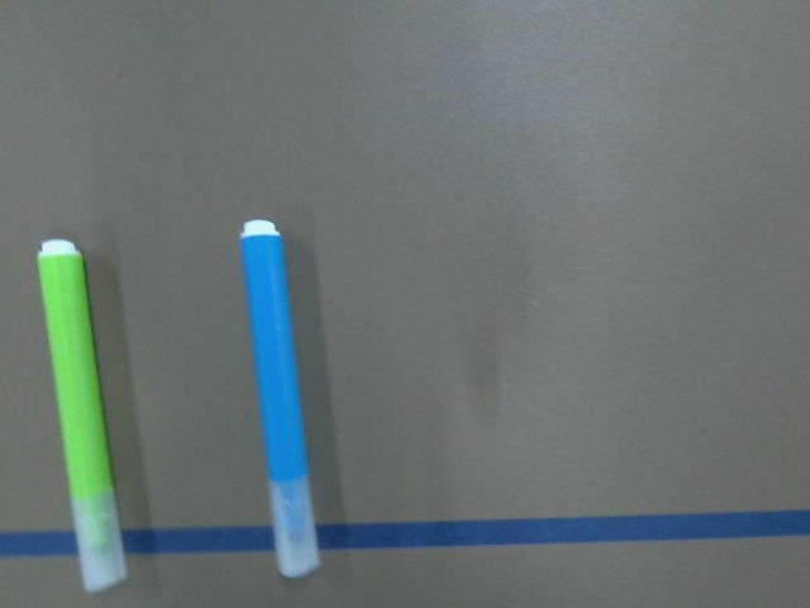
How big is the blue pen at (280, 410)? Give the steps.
Actual size ≈ 14.1 cm
Edges: (258, 219), (299, 575)
Apparent size = sqrt((299 - 258)^2 + (575 - 219)^2) = 358 px
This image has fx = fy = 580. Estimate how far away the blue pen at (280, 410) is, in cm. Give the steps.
Distance = focal length * actual size / apparent size = 580 * 14.1 / 358 = 22.8 cm
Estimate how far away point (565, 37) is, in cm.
23.4
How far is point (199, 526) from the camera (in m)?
0.24
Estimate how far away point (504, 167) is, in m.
0.23
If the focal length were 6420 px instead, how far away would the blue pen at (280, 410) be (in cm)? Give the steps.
Distance = focal length * actual size / apparent size = 6420 * 14.1 / 358 = 252.9 cm
